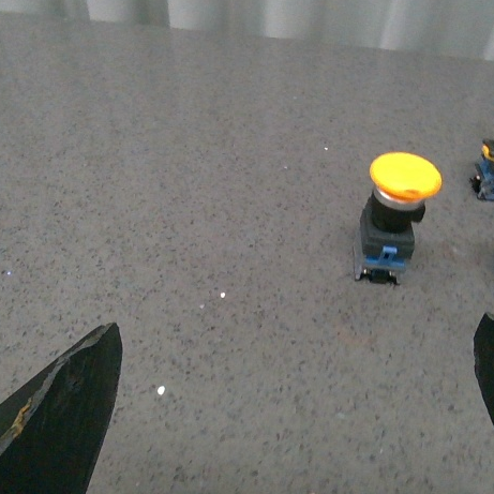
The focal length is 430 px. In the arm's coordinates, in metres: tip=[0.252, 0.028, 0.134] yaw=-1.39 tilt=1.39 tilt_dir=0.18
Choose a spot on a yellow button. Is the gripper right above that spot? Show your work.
Yellow button: pixel (403, 175)
Going straight down, the gripper lands: below the picture
Error right in the picture ≈ 0.080 m
Error up in the picture ≈ 0.150 m
Picture right, in the arm's axes = (cos(yaw), sin(yaw)) = (cos(-1.39), sin(-1.39)) = (0.180, -0.984)
Picture up, in the arm's axes = (-sin(yaw), cos(yaw)) = (0.984, 0.180)
Move = error right · picture right + error up · picture up = 0.080 · (0.180, -0.984) + 0.150 · (0.984, 0.180) = (0.162, -0.052) m
Goal = tip + move = (0.252, 0.028) + (0.162, -0.052) = (0.414, -0.024) m
Distance to move = √(0.162² + (-0.052)²) = 0.170 m
Lined up (within 0.02 m)? 0.170 ≥ 0.02, so no
